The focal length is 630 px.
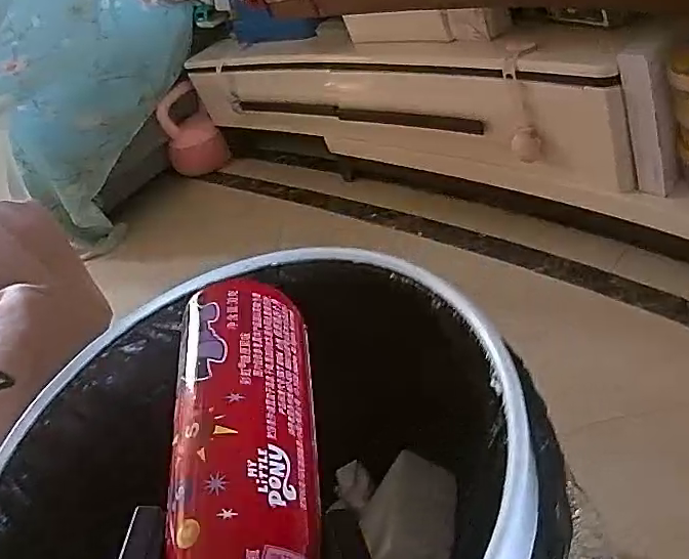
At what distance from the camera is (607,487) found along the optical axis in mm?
640

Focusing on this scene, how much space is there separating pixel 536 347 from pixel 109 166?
1.151 meters

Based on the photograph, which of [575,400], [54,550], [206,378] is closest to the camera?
[206,378]

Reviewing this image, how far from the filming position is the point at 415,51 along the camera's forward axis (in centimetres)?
101.4

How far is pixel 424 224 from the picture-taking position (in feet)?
3.783

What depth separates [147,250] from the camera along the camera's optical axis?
57.68 inches

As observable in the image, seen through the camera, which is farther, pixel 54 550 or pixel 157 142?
pixel 157 142

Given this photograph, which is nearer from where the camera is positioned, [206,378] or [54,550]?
[206,378]

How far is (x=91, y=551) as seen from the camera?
0.228 m

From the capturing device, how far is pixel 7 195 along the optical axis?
1629mm

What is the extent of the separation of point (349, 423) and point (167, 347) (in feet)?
0.280

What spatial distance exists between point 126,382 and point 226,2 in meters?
1.390

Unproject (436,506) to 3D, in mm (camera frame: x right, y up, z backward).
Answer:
(38, -87, -236)

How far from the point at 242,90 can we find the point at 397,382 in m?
1.303

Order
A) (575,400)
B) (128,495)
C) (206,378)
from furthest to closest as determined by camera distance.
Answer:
(575,400) → (128,495) → (206,378)

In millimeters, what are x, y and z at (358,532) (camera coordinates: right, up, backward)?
(3, -42, -101)

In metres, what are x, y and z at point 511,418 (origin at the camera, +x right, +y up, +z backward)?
(0.042, -0.033, -0.152)

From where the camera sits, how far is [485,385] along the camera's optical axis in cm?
17.7

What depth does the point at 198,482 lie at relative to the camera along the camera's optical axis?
0.336 feet

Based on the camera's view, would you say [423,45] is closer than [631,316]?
No

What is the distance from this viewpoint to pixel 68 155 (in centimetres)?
145.4

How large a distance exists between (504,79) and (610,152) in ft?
0.601

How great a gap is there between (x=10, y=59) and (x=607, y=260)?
1.558 m
